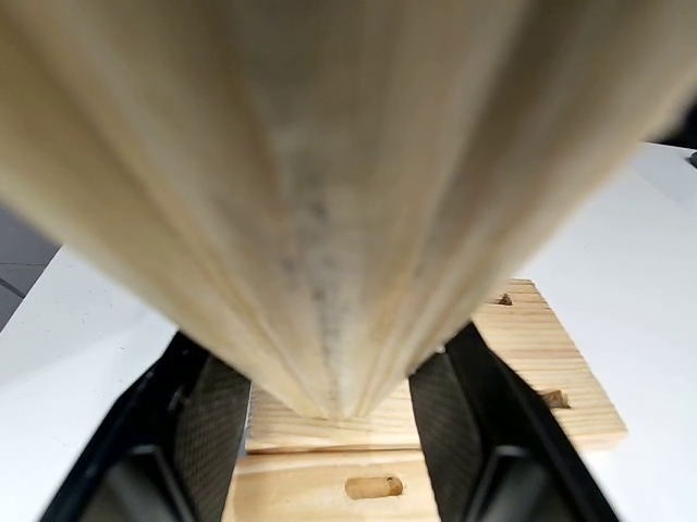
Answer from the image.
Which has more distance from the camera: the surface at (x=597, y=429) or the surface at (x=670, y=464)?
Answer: surface at (x=670, y=464)
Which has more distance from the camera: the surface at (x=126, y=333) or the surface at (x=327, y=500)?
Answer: surface at (x=126, y=333)
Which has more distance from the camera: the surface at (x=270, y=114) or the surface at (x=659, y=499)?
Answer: surface at (x=659, y=499)
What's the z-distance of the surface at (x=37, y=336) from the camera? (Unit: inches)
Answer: 8.9
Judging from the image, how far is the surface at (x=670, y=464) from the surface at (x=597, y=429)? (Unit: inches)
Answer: 3.8
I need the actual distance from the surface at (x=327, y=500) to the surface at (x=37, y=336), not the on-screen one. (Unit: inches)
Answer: 8.9
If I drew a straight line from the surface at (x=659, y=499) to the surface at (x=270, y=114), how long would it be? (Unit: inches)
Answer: 11.1
